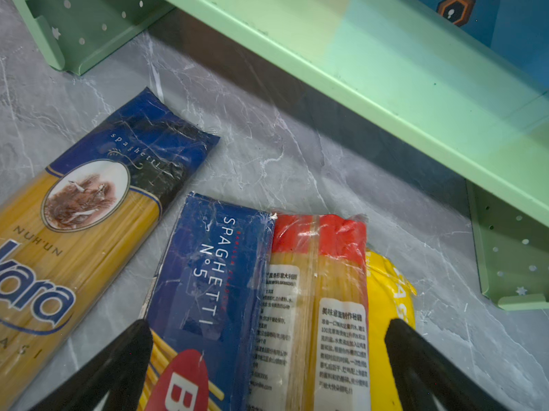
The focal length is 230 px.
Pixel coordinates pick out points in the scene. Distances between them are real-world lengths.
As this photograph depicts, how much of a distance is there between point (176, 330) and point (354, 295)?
0.117 metres

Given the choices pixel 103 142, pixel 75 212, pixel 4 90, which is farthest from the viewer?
pixel 4 90

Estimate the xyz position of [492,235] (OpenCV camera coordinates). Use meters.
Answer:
(0.278, 0.036, 0.300)

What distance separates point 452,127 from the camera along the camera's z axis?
0.148m

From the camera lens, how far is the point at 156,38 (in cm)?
26.8

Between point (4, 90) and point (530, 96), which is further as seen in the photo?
point (530, 96)

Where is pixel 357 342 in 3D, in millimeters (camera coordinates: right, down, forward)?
(52, 82, 150)

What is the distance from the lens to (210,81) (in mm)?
269

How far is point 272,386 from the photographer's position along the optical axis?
14.4 cm

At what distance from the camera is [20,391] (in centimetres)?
11.8

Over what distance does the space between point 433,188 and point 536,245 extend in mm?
113

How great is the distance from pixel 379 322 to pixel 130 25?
14.78 inches

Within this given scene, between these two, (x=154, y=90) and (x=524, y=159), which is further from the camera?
(x=154, y=90)

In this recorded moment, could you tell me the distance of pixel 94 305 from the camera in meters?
0.154

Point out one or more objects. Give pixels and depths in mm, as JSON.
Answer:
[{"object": "navy Barilla box", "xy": [207, 266], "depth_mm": 152}, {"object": "yellow-ended bag", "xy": [389, 284], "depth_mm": 204}, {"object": "red-ended bag", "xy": [318, 284], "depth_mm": 169}]

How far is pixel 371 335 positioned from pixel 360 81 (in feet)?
0.546

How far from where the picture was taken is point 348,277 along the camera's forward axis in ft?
0.563

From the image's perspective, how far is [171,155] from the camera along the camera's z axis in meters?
0.185
